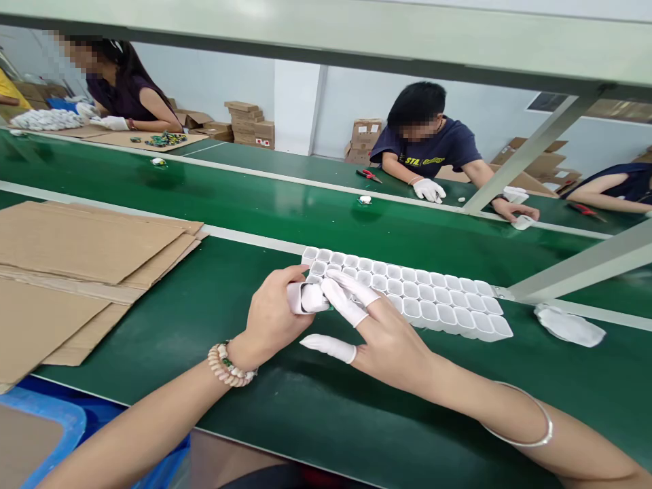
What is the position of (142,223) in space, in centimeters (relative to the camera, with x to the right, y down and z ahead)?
(-40.0, -6.2, 44.0)

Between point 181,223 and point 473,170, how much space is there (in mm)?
1067

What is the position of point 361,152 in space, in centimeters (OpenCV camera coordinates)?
(41.9, -148.6, 267.1)

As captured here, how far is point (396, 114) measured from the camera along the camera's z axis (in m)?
0.85

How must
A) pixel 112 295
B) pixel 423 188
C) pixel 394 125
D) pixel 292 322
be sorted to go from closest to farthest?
pixel 292 322, pixel 112 295, pixel 423 188, pixel 394 125

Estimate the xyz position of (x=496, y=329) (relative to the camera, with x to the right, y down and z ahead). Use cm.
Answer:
(26.4, 17.5, 35.6)

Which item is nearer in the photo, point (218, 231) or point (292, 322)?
point (292, 322)

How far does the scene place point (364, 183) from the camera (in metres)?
0.88

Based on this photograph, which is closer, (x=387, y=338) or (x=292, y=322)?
(x=387, y=338)

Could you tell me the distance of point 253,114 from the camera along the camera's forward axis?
2.74 m

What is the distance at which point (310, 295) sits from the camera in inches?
8.43

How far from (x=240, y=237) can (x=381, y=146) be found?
909 millimetres

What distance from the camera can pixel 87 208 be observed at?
1.541ft

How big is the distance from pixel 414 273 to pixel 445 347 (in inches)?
6.35

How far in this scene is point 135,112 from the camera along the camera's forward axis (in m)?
1.00

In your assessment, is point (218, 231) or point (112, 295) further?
point (218, 231)

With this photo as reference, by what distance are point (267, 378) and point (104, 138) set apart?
1.31 m

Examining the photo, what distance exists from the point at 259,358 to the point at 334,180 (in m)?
0.80

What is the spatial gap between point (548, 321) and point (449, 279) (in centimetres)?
19.5

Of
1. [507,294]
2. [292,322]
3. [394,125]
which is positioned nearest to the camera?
[292,322]

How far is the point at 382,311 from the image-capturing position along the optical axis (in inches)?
7.91

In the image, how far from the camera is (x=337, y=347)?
7.74 inches

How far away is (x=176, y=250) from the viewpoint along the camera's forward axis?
16.19 inches
